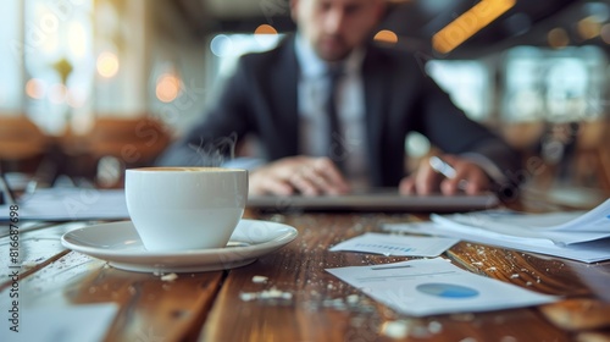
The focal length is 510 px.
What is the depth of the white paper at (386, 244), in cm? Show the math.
Endpoints: (329, 250), (458, 240)
True span ≈ 10.1 cm
Span in the image = √((458 - 329)² + (250 - 240)²) = 129 px
Depth = focal length · true span / span in the image = 510 · 10.1 / 129 = 39.9 cm
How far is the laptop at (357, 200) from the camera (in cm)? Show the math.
Endpoints: (247, 202), (498, 202)
True span ≈ 32.1 cm
Span in the image = 498 - 247 = 251 px
Depth = focal length · true span / span in the image = 510 · 32.1 / 251 = 65.2 cm
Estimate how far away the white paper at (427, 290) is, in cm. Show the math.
Endpoints: (327, 269), (556, 300)
True span ≈ 11.6 cm
Span in the image = √((556 - 327)² + (300 - 269)²) = 231 px
Depth = focal length · true span / span in the image = 510 · 11.6 / 231 = 25.6 cm
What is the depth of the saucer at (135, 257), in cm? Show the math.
Endpoints: (60, 240), (295, 238)
True span ≈ 13.8 cm
Span in the image = √((295 - 60)² + (240 - 238)²) = 235 px
Depth = focal length · true span / span in the image = 510 · 13.8 / 235 = 29.9 cm
